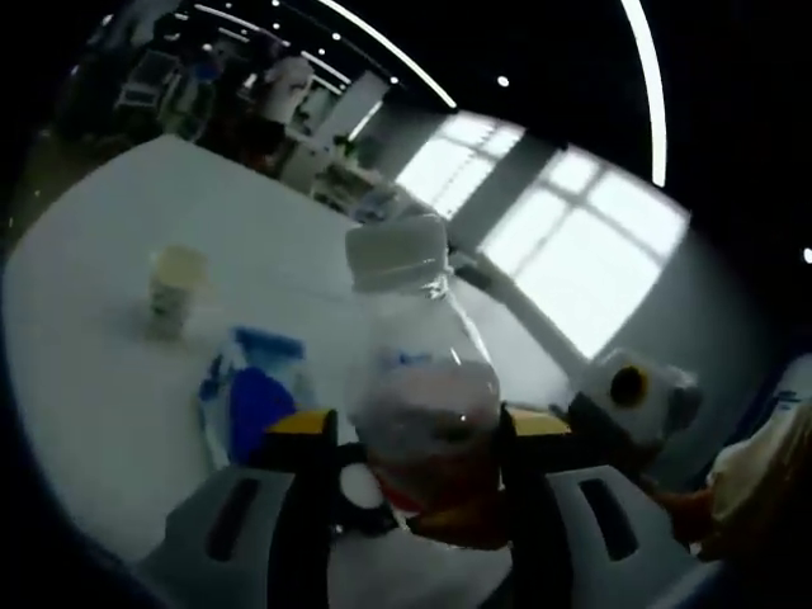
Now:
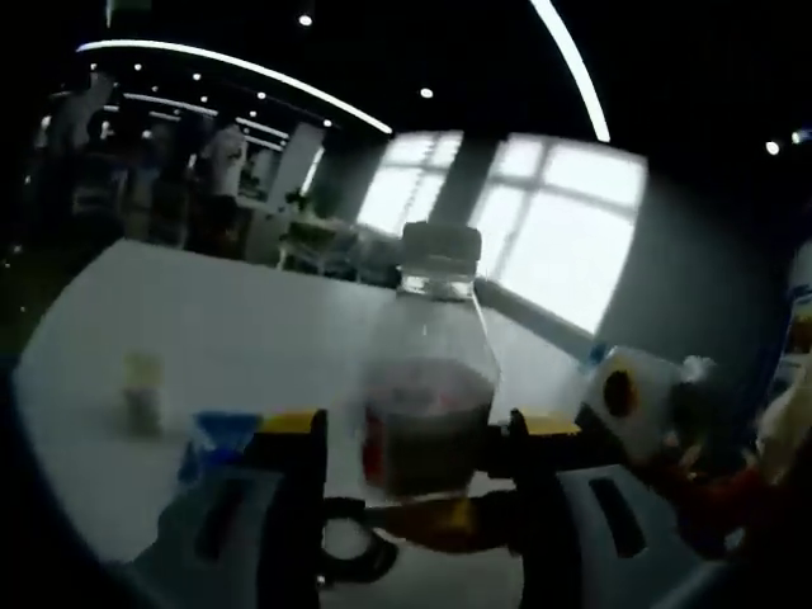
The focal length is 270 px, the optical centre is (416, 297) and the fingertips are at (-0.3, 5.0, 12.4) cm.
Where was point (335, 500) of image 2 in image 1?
[347, 446]
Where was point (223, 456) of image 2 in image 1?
[254, 378]
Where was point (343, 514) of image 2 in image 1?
[355, 460]
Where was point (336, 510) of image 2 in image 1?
[349, 457]
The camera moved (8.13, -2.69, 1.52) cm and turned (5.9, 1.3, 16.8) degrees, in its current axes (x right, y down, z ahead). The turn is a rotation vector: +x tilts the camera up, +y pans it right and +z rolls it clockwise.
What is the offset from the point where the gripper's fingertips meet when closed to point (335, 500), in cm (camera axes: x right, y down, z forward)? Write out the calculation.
In image 1: (347, 446)
Lens distortion: too large to triangulate
Depth by eye ≈ 24.3 cm
Right of the camera ≈ -9.7 cm
Down from the camera ≈ 24.3 cm
Offset = (right, down, depth) - fingertips = (-9.7, 24.3, 24.3) - (-0.3, 5.0, 12.4) = (-9.4, 19.3, 11.9) cm
Between the fingers? no
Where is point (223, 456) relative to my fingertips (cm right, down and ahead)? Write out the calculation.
In image 1: (254, 378)
Lens distortion: too large to triangulate
Depth by eye ≈ 20.9 cm
Right of the camera ≈ -22.2 cm
Down from the camera ≈ 18.3 cm
Offset = (right, down, depth) - fingertips = (-22.2, 18.3, 20.9) - (-0.3, 5.0, 12.4) = (-21.9, 13.3, 8.5) cm
Between the fingers? no
